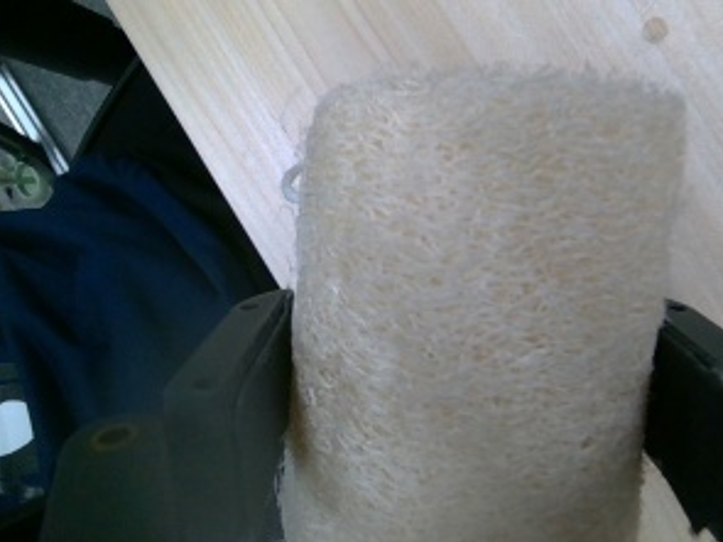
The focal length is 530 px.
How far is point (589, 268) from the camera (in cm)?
6.8
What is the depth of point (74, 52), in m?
0.414
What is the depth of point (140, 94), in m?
0.414
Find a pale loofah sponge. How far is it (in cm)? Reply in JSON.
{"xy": [491, 185], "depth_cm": 6.4}
